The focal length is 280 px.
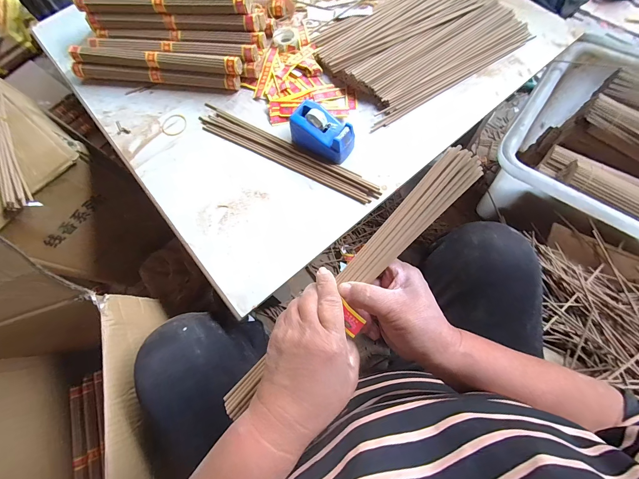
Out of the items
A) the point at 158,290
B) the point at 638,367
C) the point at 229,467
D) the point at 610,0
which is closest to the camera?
the point at 229,467

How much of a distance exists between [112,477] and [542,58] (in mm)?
912

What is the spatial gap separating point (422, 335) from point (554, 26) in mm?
653

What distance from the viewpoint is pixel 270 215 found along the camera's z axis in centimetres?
43.9

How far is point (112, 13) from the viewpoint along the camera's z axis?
512 mm

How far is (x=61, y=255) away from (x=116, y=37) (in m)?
0.461

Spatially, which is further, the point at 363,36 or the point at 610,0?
the point at 610,0

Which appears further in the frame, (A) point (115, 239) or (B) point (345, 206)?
(A) point (115, 239)

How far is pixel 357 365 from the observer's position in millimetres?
247

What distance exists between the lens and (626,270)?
1.779 feet

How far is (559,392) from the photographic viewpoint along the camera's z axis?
0.238 metres

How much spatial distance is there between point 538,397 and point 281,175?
402mm

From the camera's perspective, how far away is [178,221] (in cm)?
44.2

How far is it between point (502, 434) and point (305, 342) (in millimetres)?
141

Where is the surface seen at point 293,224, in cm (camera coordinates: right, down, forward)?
(-4.0, -2.3, 43.4)

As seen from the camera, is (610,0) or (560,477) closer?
(560,477)

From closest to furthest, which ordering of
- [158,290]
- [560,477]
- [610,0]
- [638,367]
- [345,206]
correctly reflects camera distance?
1. [560,477]
2. [345,206]
3. [638,367]
4. [158,290]
5. [610,0]

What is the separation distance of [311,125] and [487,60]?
0.356m

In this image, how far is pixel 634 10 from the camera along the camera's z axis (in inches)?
42.19

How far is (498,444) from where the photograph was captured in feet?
0.585

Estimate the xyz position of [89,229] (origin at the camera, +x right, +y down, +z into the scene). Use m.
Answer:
(-0.538, -0.024, 0.665)

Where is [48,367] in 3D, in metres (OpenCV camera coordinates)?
(-0.588, 0.277, 0.616)

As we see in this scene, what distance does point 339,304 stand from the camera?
0.242 m
